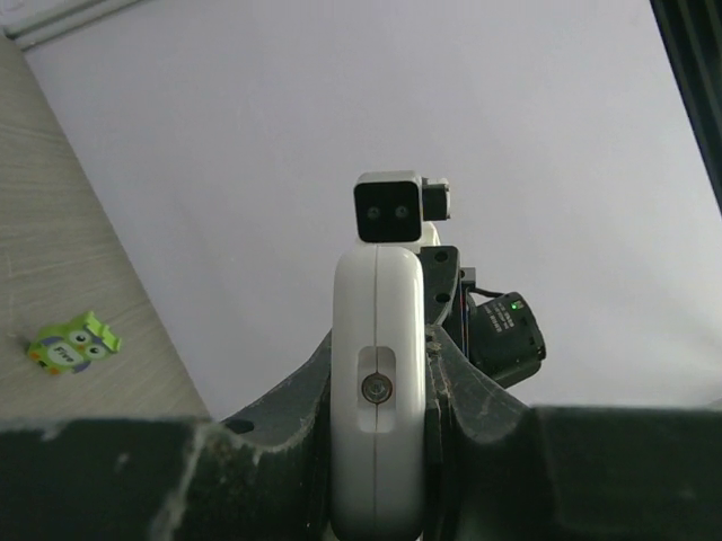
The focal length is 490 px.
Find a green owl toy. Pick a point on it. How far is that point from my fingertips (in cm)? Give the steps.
Where the fingertips would meet: pixel (388, 332), depth: about 14.9 cm
Green owl toy: pixel (75, 343), depth: about 47.4 cm
Forward = object depth - fingertip depth = 47.4 - 14.9 = 32.5 cm
Right of the fingertips: about -31.5 cm
Down from the fingertips: about 5.2 cm
Straight-line distance = sqrt(forward^2 + right^2 + down^2) = sqrt(32.5^2 + (-31.5)^2 + 5.2^2) = 45.6 cm
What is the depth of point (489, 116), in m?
0.79
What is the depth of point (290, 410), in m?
0.08
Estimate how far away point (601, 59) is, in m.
0.79
